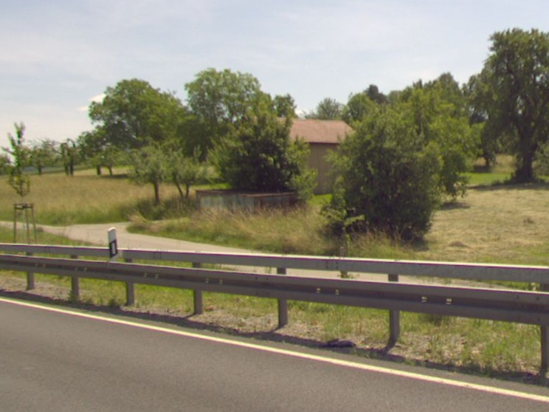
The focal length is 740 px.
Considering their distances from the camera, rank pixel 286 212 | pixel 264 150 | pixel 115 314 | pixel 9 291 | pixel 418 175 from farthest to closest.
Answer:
pixel 264 150 → pixel 286 212 → pixel 418 175 → pixel 9 291 → pixel 115 314

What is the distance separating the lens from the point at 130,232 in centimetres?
3757

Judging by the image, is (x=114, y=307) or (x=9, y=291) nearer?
(x=114, y=307)

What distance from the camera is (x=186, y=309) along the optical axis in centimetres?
1222

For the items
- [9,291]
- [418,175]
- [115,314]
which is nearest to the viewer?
[115,314]

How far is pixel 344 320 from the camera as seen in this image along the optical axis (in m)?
9.93

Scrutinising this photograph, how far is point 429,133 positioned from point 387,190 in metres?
3.59

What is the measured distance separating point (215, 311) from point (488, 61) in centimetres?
6102

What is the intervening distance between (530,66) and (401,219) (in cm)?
4368

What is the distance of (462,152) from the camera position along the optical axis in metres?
45.6

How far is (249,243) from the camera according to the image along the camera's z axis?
30014 mm

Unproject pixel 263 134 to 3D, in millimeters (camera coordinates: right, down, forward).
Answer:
(-415, -3371, 36134)

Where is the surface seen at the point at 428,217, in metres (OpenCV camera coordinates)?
(6.05, 0.45, 28.31)

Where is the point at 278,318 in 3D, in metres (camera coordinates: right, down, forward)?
(0.09, 1.70, 11.60)

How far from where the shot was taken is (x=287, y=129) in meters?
36.6

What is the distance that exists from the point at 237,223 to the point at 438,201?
8592mm

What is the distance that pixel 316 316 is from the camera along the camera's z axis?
10.8m

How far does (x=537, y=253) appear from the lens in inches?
1001

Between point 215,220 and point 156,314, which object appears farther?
point 215,220

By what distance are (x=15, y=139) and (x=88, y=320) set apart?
61.9ft

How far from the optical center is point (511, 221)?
36.5 meters

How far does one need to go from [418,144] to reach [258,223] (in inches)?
293
